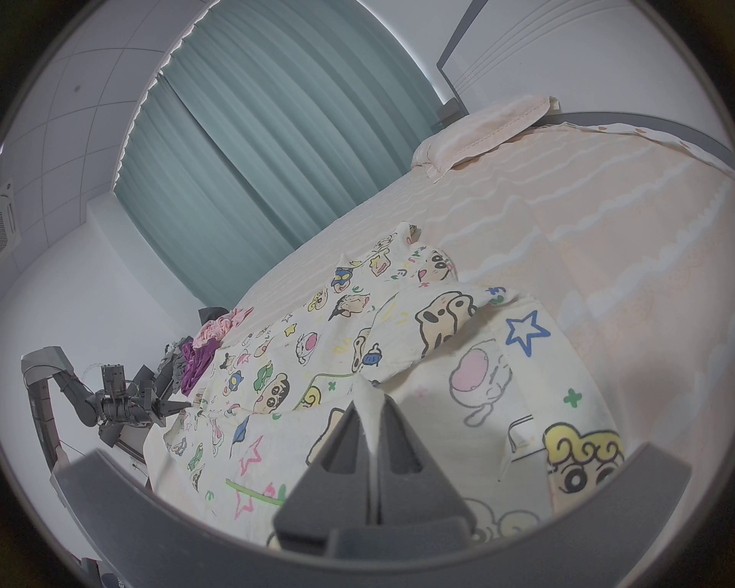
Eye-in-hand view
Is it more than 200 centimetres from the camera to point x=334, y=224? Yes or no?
no
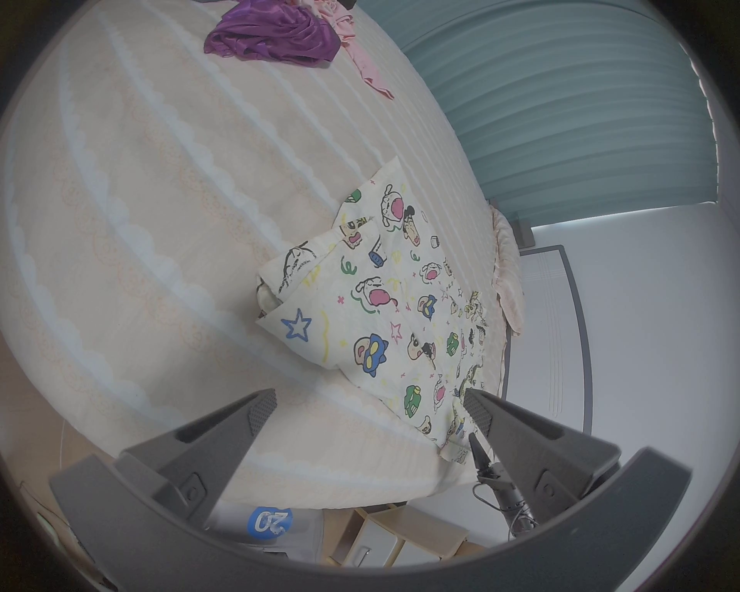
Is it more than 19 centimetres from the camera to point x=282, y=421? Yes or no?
no
